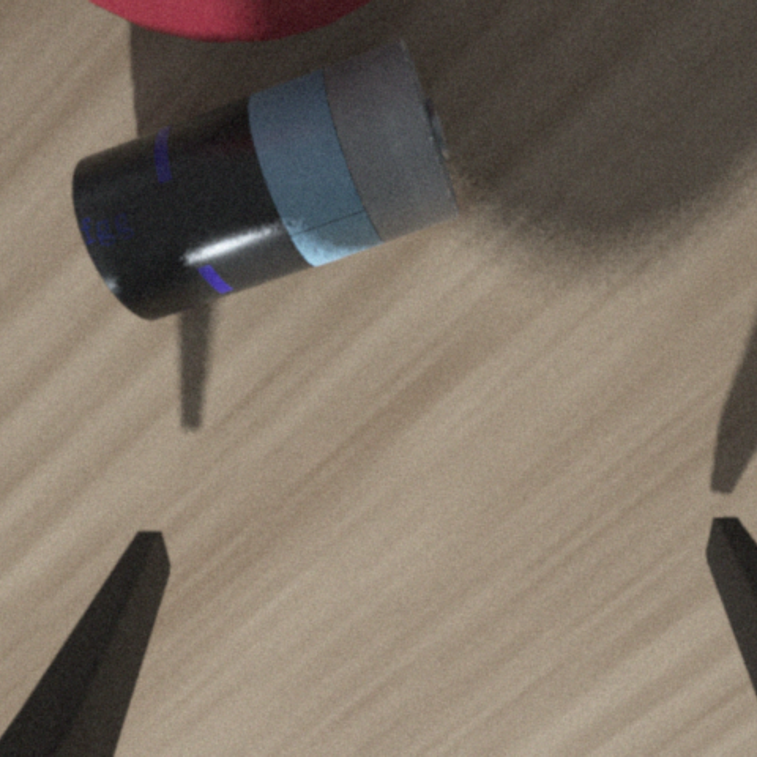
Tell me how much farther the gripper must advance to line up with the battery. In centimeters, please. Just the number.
0.9
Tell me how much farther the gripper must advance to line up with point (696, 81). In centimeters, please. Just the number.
3.4
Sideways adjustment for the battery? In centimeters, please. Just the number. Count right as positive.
-2.3
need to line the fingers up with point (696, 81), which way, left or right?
right
